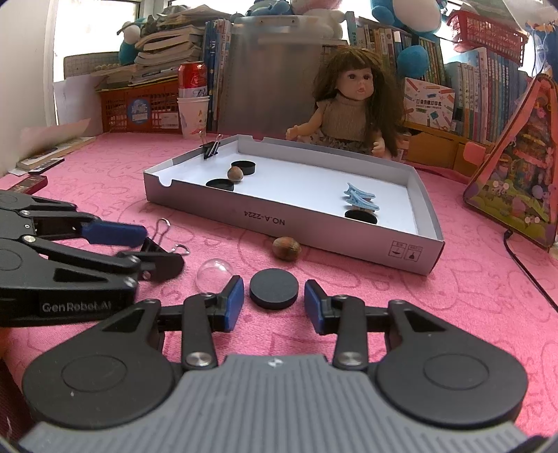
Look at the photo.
<question>At what distance from the camera does the spot at pixel [154, 177] appear (millimeters)? Use a full sentence.</question>
<answer>The depth of the spot at pixel [154, 177] is 250 mm.</answer>
<question>Camera-to-spot at pixel [121, 174] range (millimeters)? Use a full sentence.</question>
<answer>The image puts the spot at pixel [121, 174] at a depth of 349 mm.</answer>
<question>Tell me the depth offset from the spot at pixel [353, 100] to the spot at pixel [218, 119]. I need it in millimeters. Use a full sentence.</question>
<answer>The spot at pixel [218, 119] is farther from the camera than the spot at pixel [353, 100] by 171 mm.</answer>
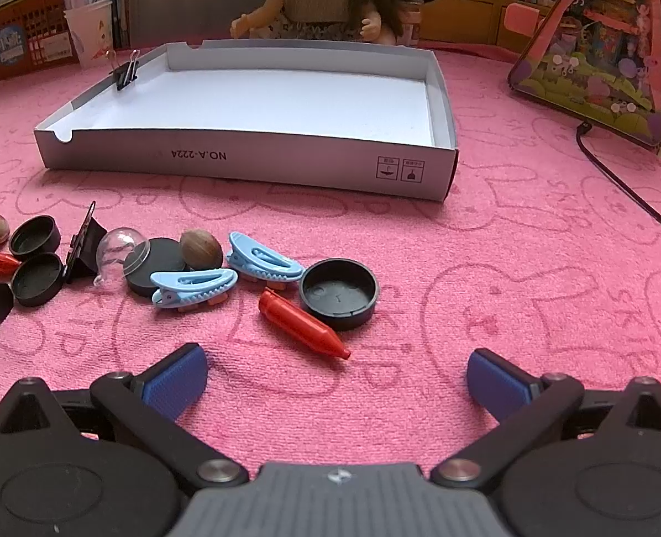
<question>At what distance from the camera does the spot at pixel [479, 448] appear (millimeters)? Use a full sentence.</question>
<answer>The depth of the spot at pixel [479, 448] is 63 mm.</answer>
<question>Camera-to-spot at pixel [203, 415] range (millimeters)? Use a full sentence.</question>
<answer>The image puts the spot at pixel [203, 415] at a depth of 144 mm.</answer>
<question>Tell me the depth offset from the spot at pixel [622, 412] to the spot at pixel [17, 247]. I need it in millimeters. Use a full sentence.</question>
<answer>The spot at pixel [17, 247] is farther from the camera than the spot at pixel [622, 412] by 130 mm.</answer>
